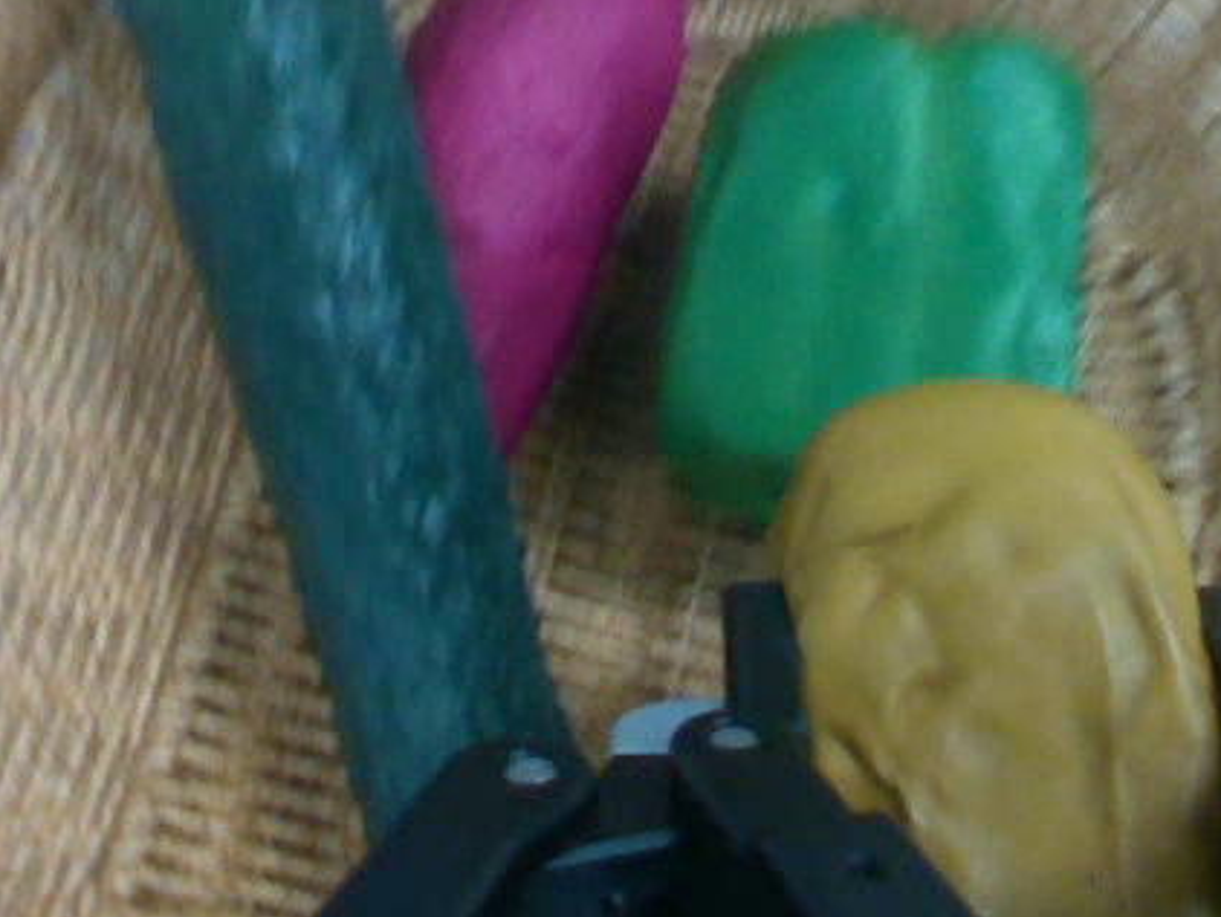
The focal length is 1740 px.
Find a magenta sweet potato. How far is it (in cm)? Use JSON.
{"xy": [545, 134], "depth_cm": 29.3}
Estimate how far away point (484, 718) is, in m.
0.256
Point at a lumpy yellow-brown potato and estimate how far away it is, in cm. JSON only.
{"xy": [1019, 649], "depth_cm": 15.7}
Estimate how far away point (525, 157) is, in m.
0.291
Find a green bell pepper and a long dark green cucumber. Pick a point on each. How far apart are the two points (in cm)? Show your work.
Green bell pepper: at (881, 247), depth ≈ 26.3 cm
Long dark green cucumber: at (302, 276), depth ≈ 24.9 cm
Offset in the image plane ≈ 8.4 cm
Depth offset = 26.3 − 24.9 = 1.4 cm
Total distance = √(offset in the image plane² + depth offset²) = √(8.4² + 1.4²) = 8.5 cm
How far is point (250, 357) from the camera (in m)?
0.257
